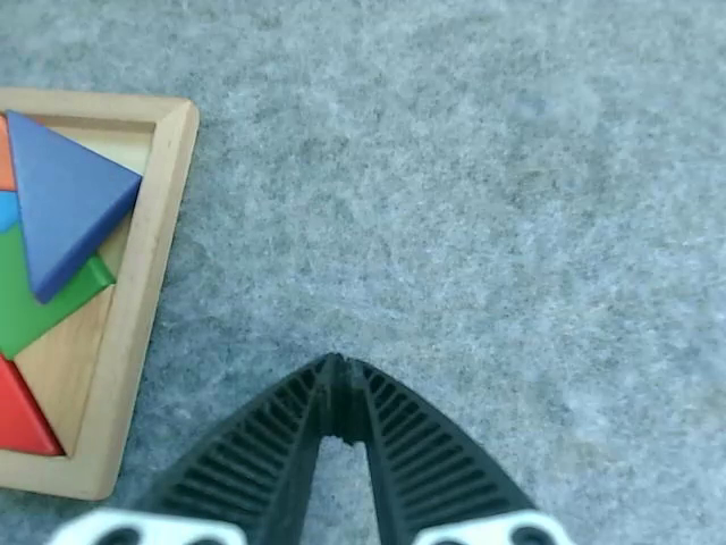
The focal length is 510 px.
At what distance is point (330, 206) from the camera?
15.9 cm

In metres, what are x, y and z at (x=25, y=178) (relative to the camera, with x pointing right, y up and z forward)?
(-0.104, 0.028, 0.152)

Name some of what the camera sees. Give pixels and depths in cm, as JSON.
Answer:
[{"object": "blue triangle", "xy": [62, 199], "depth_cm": 15.1}]

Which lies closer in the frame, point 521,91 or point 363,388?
point 363,388

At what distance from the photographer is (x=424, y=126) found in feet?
0.54

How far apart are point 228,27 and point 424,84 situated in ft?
0.24

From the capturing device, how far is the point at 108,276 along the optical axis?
0.15m

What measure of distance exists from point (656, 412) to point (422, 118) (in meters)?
0.11

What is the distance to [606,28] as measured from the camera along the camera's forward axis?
16.8cm

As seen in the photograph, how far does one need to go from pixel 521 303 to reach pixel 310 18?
120 mm

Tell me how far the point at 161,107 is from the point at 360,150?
0.212 ft

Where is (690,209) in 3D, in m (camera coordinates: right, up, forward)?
(0.092, 0.019, 0.150)

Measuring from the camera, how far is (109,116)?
16.4 centimetres

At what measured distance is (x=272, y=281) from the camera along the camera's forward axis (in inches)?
6.09

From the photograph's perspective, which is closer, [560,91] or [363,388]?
[363,388]

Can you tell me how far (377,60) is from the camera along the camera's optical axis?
6.71 inches

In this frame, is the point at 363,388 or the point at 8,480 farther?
the point at 8,480

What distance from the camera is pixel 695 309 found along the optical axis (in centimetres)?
14.3
